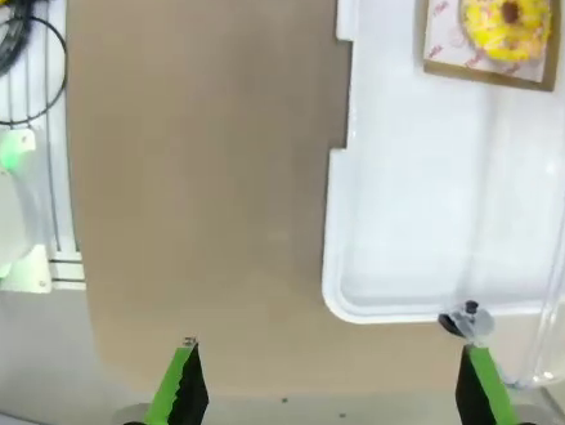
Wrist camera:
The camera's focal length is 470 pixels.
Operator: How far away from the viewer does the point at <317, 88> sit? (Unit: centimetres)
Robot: 42.8 cm.
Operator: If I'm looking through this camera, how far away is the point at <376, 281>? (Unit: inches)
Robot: 19.0 in.
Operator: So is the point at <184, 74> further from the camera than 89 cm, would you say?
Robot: No.
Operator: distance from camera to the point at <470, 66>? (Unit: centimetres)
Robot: 41.1 cm.
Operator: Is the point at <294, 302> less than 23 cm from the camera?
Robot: No.
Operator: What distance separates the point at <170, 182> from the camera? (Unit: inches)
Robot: 17.8 in.
